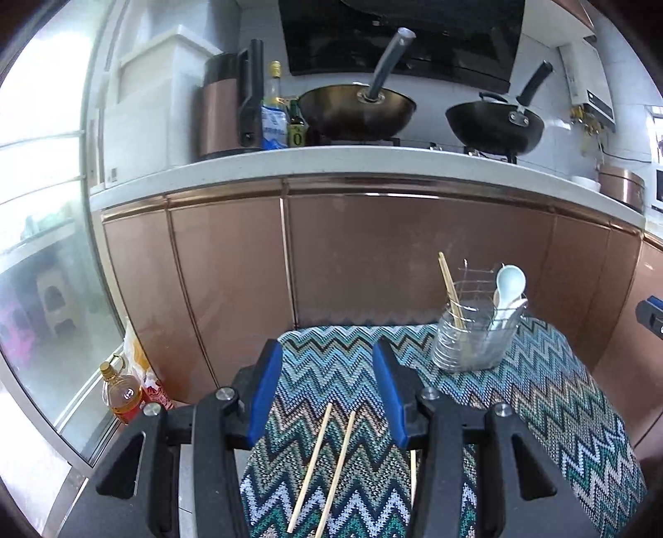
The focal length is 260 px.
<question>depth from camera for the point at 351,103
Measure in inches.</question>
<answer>19.0 inches</answer>
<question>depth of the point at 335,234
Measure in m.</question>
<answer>0.440 metres</answer>
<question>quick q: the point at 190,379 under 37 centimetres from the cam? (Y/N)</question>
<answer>N</answer>
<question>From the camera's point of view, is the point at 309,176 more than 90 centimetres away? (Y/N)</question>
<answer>N</answer>
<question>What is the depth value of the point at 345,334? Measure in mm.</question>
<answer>482 millimetres</answer>
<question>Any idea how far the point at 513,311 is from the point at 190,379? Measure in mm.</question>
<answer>822 millimetres</answer>
